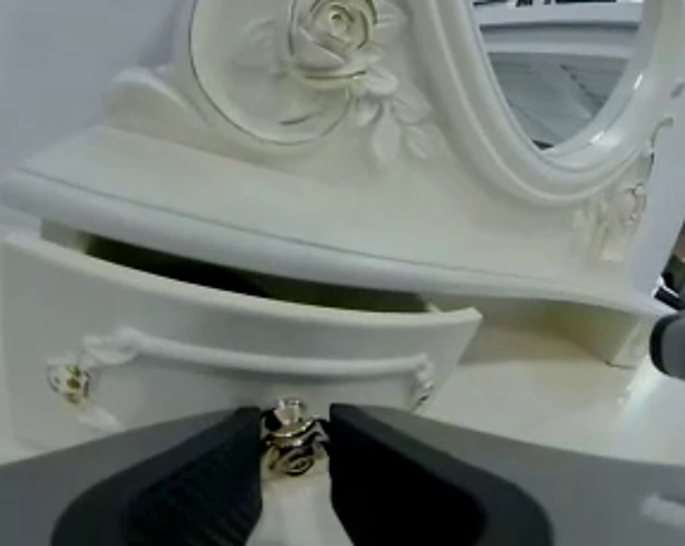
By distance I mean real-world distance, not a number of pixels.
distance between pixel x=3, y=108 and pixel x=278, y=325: 243 millimetres
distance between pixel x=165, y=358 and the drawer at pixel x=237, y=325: 23 millimetres
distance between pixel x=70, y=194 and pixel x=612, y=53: 4021 millimetres
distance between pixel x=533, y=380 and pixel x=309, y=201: 260 millimetres
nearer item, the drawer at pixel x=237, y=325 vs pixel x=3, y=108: The drawer at pixel x=237, y=325
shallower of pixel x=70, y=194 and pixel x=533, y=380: Pixel x=70, y=194
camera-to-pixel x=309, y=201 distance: 176 millimetres
